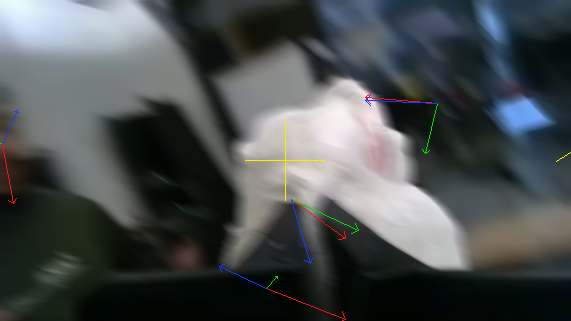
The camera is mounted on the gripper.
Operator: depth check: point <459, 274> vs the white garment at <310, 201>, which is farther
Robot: My answer is the white garment at <310, 201>.
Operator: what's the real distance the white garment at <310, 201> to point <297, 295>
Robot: Around 62 millimeters.
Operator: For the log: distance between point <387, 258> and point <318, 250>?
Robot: ~33 millimeters
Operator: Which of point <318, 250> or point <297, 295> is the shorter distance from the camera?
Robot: Looks like point <297, 295>.
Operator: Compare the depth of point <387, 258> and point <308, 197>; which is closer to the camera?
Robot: That would be point <387, 258>.
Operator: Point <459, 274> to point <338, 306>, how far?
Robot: Close to 48 millimeters.
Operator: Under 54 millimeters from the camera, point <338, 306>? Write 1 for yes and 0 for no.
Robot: 0
